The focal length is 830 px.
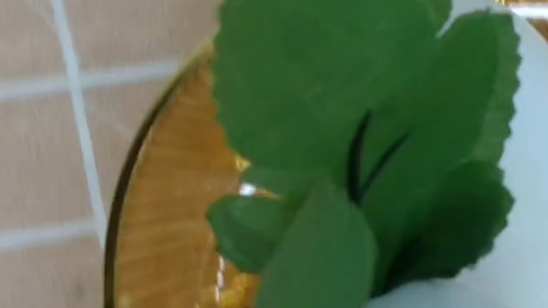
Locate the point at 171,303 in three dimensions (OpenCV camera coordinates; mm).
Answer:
(-25, 38, 215)

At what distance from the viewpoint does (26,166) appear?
23.9cm

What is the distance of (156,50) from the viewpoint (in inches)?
9.44

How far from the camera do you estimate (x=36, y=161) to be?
23.9cm

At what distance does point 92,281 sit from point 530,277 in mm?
121

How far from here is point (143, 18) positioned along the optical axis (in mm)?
240

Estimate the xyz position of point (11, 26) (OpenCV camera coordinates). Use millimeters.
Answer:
(-69, -34, 239)

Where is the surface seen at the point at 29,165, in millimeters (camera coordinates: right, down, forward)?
(-65, 3, 239)

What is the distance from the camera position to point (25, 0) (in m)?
0.239

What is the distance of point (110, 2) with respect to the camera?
0.239 meters

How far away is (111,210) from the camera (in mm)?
234

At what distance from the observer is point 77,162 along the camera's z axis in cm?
24.0

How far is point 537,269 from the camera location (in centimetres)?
18.9
